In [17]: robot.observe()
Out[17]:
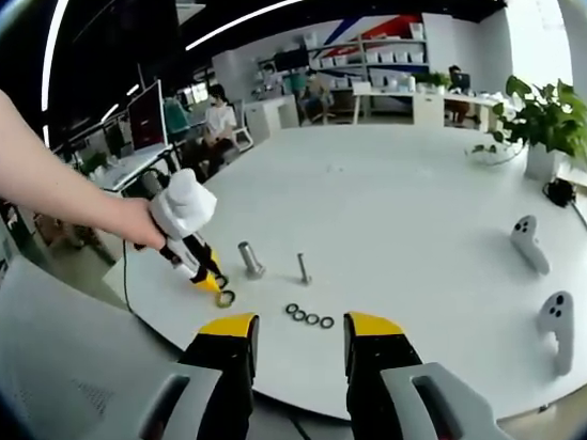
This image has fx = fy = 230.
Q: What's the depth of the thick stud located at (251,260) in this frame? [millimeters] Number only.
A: 348
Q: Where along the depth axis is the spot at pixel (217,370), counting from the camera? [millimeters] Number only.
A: 62
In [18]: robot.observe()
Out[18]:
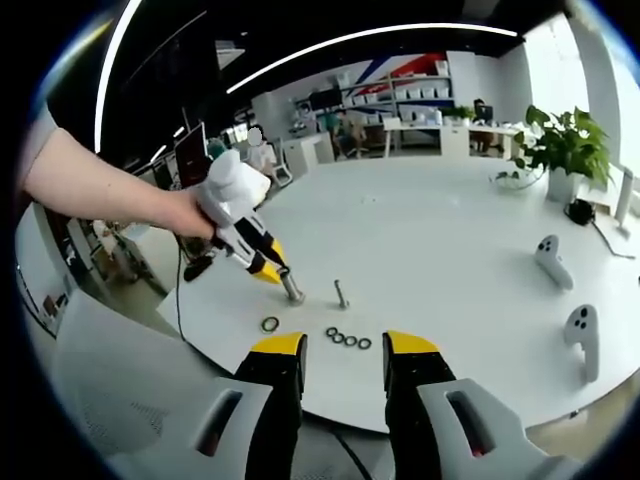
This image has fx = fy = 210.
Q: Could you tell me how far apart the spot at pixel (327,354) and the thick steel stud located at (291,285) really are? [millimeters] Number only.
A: 129
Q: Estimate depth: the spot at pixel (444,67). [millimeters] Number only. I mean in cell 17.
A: 3066
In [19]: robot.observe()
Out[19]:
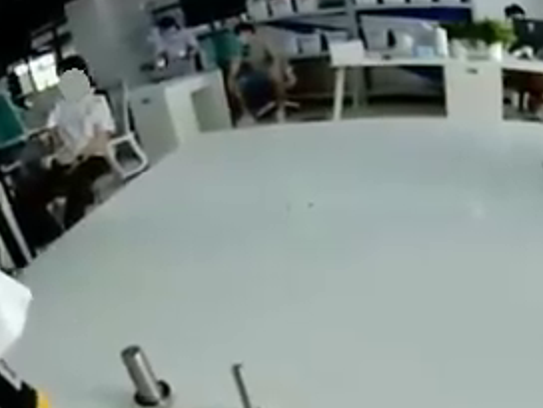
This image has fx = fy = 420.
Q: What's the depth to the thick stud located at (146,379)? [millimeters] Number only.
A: 314
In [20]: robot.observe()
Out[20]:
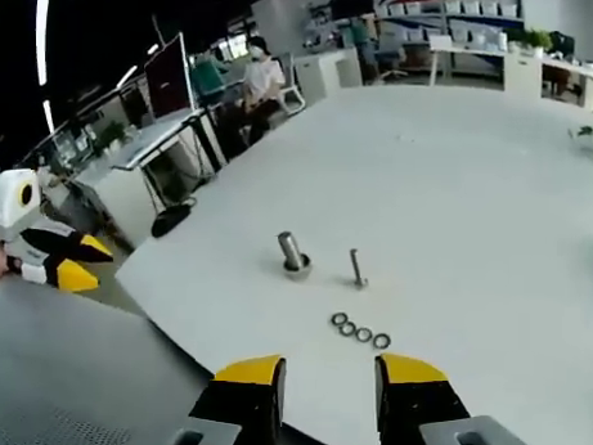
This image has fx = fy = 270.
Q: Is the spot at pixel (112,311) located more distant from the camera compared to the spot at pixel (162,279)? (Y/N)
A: N.
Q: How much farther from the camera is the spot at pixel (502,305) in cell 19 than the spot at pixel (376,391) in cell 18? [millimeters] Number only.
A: 177
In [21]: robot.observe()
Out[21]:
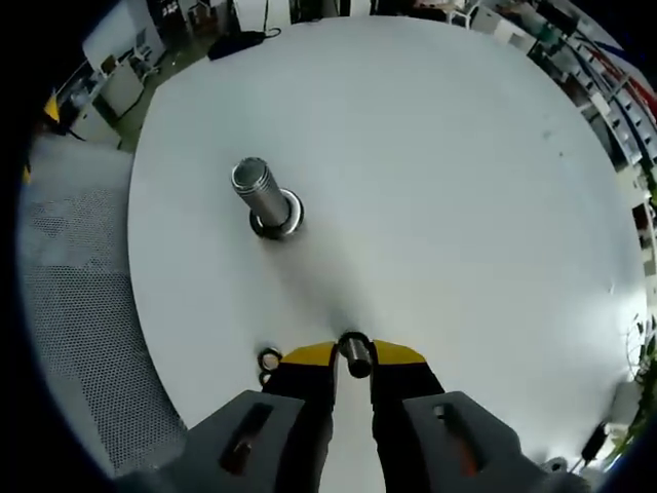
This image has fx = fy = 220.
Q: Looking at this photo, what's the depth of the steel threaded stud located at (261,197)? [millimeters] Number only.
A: 98
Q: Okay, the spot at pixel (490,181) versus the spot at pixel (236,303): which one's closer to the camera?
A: spot at pixel (236,303)
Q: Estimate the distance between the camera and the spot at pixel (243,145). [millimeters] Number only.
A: 168
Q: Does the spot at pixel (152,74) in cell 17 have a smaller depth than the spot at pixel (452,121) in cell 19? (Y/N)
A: N.
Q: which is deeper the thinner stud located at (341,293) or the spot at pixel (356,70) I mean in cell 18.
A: spot at pixel (356,70)
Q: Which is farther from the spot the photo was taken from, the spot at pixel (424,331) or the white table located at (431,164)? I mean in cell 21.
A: white table located at (431,164)
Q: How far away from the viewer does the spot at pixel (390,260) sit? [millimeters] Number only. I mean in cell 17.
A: 339
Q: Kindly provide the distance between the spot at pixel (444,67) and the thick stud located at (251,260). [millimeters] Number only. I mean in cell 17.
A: 5228
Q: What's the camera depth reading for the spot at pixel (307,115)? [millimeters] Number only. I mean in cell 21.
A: 178
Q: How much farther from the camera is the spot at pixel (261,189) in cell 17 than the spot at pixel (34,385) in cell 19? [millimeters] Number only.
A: 262
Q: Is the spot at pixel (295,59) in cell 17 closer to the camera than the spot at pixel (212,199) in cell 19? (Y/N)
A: N.
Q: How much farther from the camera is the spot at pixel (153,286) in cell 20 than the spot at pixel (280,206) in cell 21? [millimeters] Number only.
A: 323
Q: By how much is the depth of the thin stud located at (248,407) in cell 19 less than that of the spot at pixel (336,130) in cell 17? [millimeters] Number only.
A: 740
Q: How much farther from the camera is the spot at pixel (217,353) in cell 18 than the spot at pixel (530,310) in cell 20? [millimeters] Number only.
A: 88
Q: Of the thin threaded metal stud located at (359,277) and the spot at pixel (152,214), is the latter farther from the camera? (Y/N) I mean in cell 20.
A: Y.
